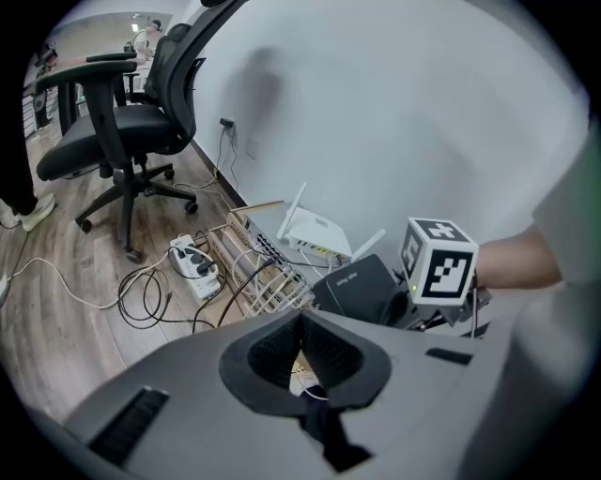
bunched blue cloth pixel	Not in this picture.
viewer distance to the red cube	Red cube not found.
farther one between pixel x=344, y=268 and pixel x=269, y=120	Pixel x=269, y=120.
depth reading for the power strip	37.8 cm.
pixel x=392, y=136 depth from viewpoint	28.5 cm.
